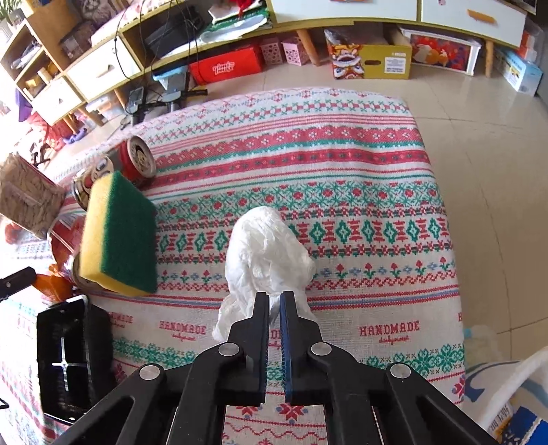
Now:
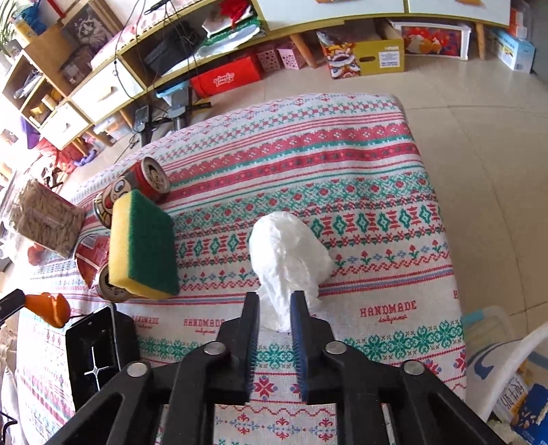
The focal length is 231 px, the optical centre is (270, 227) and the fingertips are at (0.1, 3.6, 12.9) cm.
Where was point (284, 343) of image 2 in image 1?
[272, 359]
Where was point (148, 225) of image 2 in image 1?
[127, 212]
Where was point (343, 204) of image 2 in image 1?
[348, 208]
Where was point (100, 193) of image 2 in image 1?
[82, 172]
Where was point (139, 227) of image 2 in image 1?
[117, 214]
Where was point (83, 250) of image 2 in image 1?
[60, 230]
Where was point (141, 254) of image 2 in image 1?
[117, 245]
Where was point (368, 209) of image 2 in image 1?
[374, 217]
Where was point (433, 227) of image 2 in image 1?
[442, 243]
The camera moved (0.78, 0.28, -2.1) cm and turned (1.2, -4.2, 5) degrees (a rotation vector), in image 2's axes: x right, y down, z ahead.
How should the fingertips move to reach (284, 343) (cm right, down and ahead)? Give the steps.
Same point in image 1: (272, 359)
Lens distortion: too large to triangulate
Depth by eye ~ 13.8 cm
Right of the camera ~ 0.9 cm
Down from the camera ~ 7.6 cm
From the fingertips = (right, down, depth) - fingertips = (0.9, 7.6, 13.8) - (0.1, 3.6, 12.9) = (0.8, 4.0, 0.9) cm
Would closing now pinch that exact spot? no
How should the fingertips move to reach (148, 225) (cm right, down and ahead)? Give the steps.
Same point in image 1: (127, 212)
Lens distortion: too large to triangulate
Depth by eye ~ 18.0 cm
Right of the camera ~ -10.5 cm
Down from the camera ~ -0.2 cm
From the fingertips = (right, down, depth) - fingertips = (-10.5, -0.2, 18.0) - (0.1, 3.6, 12.9) = (-10.6, -3.8, 5.1) cm
Would closing now pinch that exact spot? no
